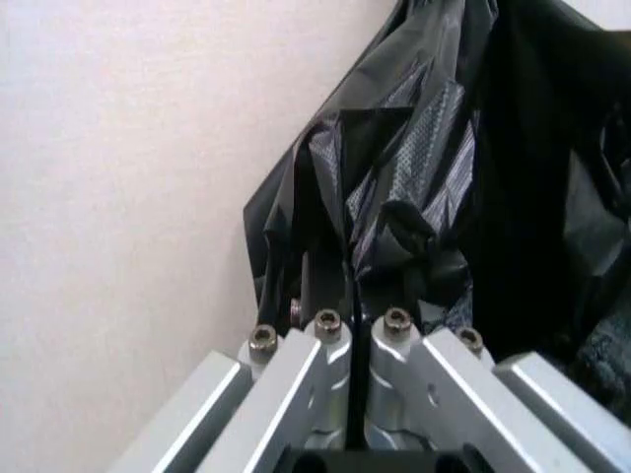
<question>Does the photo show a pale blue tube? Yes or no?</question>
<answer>no</answer>
<question>Camera distance of the point at [81, 335]?</question>
<answer>roughly 22.0 cm</answer>
<question>Locate the glossy black garbage bag with one point.</question>
<answer>[394, 188]</answer>
